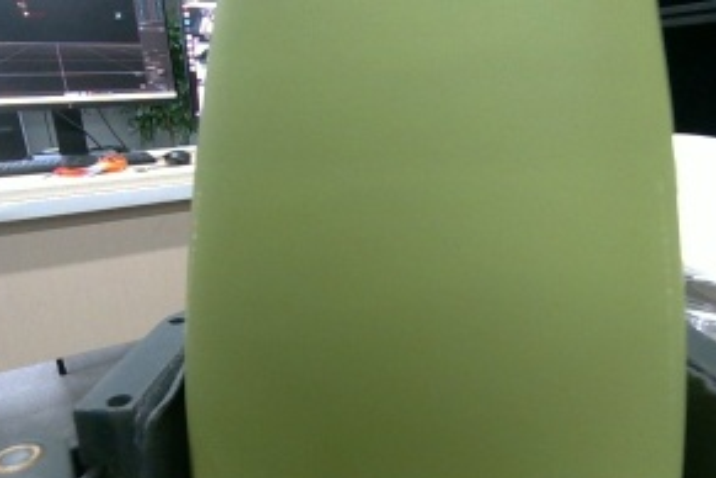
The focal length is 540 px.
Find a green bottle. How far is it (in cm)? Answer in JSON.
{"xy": [429, 306], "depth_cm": 5.6}
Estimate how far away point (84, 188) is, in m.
1.192
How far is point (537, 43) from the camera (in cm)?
5.5
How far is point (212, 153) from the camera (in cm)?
6.0
